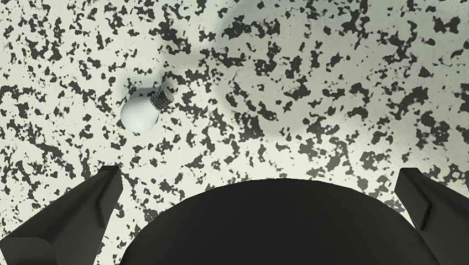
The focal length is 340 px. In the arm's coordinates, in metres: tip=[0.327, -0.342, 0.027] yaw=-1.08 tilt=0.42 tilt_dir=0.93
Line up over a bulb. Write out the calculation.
Bulb: pixel (145, 111)
Where the gripper would land: (275, 144)
Gap right in the image ~ -0.085 m
Gap up in the image ~ 0.022 m
Image right, in the arm's axes = (cos(yaw), sin(yaw)) = (cos(-1.08), sin(-1.08)) = (0.471, -0.882)
Image up, in the arm's axes = (-sin(yaw), cos(yaw)) = (0.882, 0.471)
Move = gap right * image right + gap up * image up = -0.085 * (0.471, -0.882) + 0.022 * (0.882, 0.471) = (-0.021, 0.085) m
Goal = tip + move = (0.327, -0.342) + (-0.021, 0.085) = (0.306, -0.257) m
Length of the move = sqrt((-0.021)**2 + 0.085**2) = 0.088 m
Already lined up (within 0.02 m)? 0.088 >= 0.02, so no
